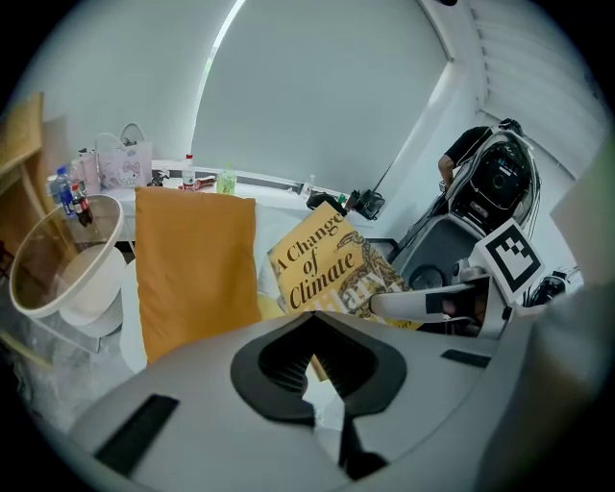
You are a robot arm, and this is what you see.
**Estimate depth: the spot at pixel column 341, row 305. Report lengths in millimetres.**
177

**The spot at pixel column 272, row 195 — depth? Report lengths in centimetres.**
95.0

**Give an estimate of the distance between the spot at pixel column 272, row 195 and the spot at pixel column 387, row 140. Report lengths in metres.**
1.183

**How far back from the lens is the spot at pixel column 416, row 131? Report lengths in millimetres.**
1067

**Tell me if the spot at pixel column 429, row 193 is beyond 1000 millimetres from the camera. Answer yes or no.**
yes

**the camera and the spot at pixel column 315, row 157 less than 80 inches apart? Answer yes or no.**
yes

